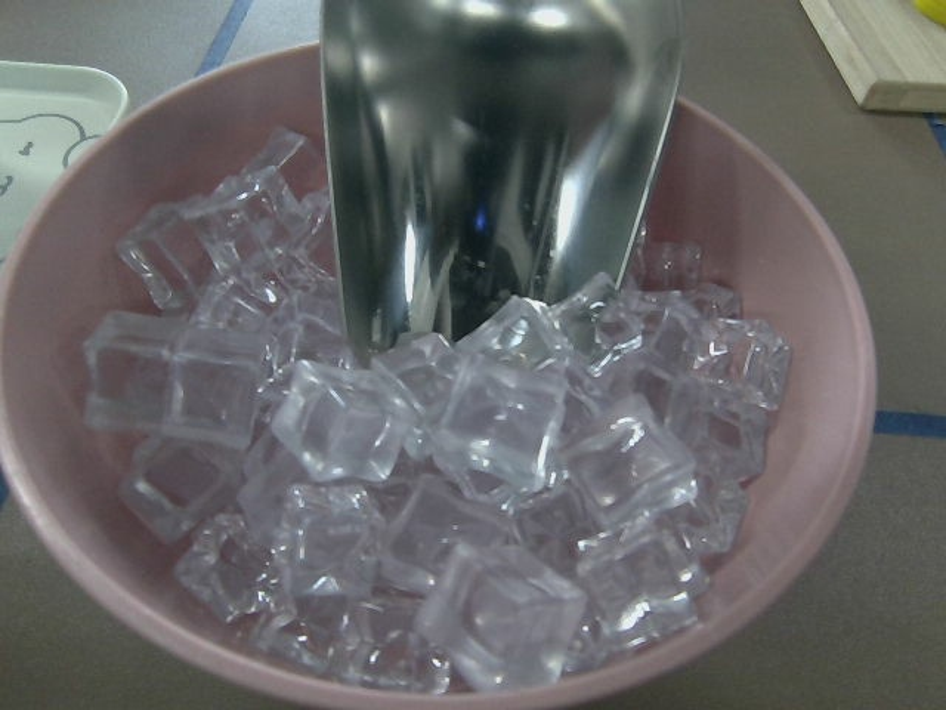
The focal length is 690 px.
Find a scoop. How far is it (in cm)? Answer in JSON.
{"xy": [497, 126], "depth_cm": 18.6}
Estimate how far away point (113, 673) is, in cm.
19.4
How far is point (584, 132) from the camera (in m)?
0.191
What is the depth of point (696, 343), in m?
0.194
